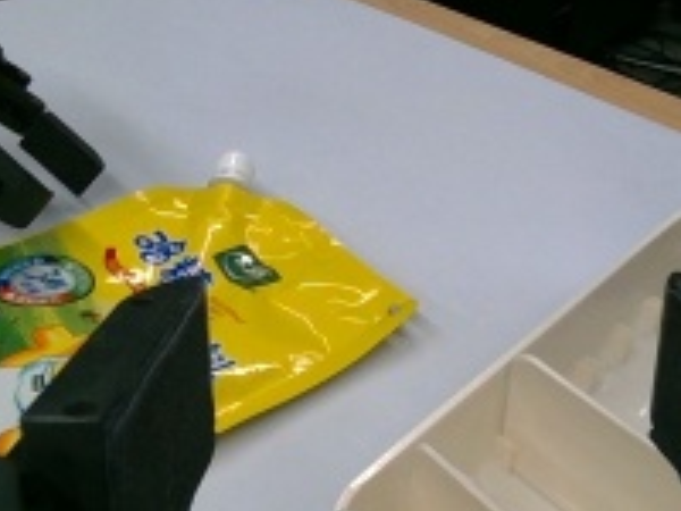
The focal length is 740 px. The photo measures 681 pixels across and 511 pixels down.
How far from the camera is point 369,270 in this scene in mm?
338

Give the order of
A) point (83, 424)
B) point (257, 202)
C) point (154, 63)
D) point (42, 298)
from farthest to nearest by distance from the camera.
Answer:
point (154, 63)
point (257, 202)
point (42, 298)
point (83, 424)

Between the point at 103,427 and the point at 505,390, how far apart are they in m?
0.191

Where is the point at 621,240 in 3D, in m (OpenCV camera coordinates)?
(0.141, -0.008, 0.366)

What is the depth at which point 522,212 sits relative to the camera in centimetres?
38.3

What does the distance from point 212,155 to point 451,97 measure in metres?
0.158

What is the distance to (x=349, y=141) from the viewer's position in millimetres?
438

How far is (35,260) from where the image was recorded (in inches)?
13.33

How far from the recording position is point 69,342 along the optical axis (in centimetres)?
29.4

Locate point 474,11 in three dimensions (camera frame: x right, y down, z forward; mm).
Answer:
(312, -562, 1711)

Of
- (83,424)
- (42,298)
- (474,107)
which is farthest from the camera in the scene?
(474,107)

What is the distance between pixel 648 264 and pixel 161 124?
29.7cm

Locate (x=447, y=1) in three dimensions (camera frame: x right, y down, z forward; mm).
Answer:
(248, -583, 1704)

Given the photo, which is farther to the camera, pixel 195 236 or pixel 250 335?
pixel 195 236

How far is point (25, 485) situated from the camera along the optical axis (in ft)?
0.222

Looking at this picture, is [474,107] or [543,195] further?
[474,107]

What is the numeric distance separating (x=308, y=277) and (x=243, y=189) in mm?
65

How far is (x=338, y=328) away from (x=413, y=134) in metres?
0.173

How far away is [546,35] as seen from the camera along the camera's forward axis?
67.78 inches

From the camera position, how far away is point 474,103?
1.543 ft

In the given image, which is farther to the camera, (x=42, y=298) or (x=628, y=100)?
(x=628, y=100)

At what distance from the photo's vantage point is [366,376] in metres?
0.305

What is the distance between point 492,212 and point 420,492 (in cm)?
20.4
